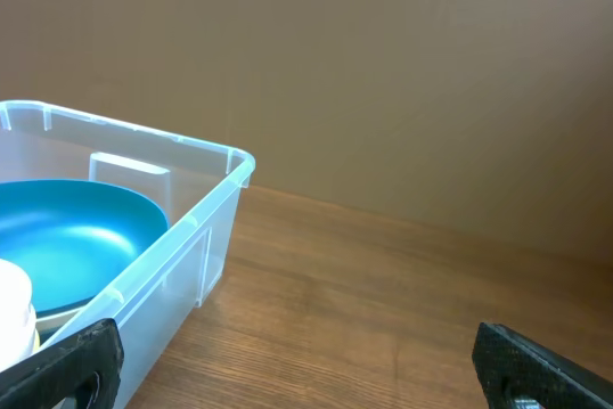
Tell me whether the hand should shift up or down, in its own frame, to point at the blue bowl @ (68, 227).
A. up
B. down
B.
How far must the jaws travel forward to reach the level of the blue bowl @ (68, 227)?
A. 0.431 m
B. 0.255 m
B.
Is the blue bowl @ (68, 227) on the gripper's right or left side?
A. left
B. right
A.
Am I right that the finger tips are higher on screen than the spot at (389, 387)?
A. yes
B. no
A.
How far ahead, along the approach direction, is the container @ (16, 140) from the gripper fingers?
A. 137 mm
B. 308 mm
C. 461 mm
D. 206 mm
B.
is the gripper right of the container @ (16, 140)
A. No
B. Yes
B.
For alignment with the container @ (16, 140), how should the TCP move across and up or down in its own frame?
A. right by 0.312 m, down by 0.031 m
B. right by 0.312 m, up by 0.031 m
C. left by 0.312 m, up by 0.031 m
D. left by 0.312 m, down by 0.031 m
D.
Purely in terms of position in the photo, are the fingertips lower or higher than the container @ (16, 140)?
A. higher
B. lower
B.
